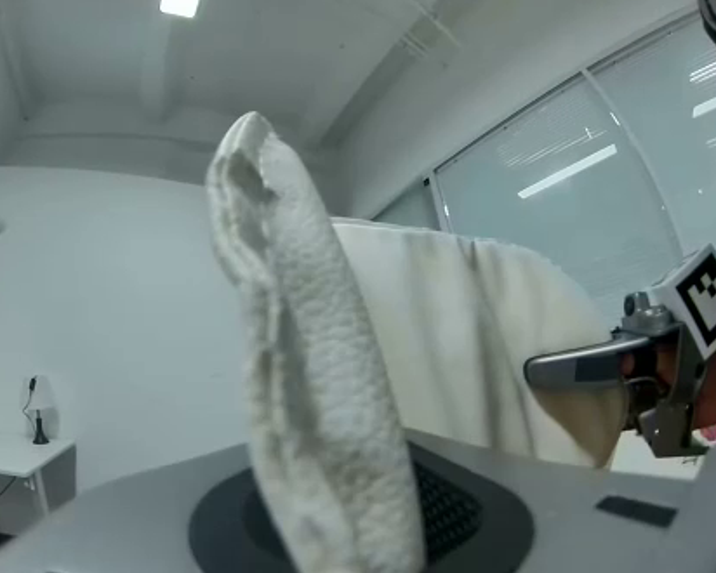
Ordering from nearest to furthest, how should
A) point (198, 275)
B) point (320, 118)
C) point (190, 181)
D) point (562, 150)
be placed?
point (562, 150), point (198, 275), point (190, 181), point (320, 118)

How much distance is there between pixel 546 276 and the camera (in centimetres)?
20.6

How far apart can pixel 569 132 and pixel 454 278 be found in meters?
1.674

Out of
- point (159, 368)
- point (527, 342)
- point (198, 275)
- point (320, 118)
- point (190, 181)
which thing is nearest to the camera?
point (527, 342)

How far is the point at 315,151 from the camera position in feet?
9.136

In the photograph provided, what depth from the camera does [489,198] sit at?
4.958 ft

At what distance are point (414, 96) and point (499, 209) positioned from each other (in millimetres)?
1406

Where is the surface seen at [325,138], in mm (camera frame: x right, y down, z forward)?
(-364, -1715, 2799)

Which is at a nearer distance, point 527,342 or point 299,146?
point 527,342

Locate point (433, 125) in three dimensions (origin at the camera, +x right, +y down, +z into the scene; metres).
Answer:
(0.600, -1.284, 1.881)

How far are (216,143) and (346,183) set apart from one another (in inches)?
53.34

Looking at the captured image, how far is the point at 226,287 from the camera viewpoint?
180.3 centimetres

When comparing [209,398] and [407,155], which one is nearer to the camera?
[209,398]

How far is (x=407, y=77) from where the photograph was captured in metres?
2.116

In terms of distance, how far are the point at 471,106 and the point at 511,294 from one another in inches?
80.50

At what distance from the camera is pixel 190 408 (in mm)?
1428

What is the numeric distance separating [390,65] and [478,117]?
3.875 ft

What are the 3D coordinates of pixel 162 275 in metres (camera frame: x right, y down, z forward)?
(-1.348, -0.090, 1.567)

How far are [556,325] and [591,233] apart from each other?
4.499ft

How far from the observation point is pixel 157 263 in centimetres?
156.4

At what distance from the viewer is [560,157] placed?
1.172 m

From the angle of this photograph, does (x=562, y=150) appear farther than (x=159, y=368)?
No

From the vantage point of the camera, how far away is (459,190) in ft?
5.516
